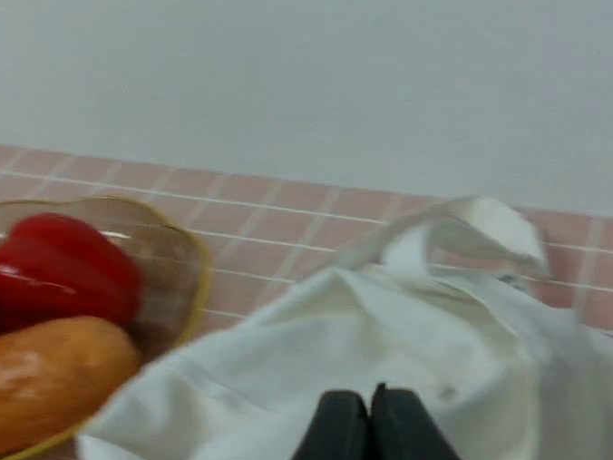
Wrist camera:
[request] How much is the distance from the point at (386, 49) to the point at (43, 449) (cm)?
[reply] Somewhere around 31.6cm.
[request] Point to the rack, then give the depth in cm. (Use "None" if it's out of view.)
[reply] None
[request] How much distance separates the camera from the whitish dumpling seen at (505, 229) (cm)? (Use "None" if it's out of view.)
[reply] None
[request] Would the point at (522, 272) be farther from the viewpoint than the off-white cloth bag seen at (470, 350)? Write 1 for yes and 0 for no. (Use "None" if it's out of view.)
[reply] 1
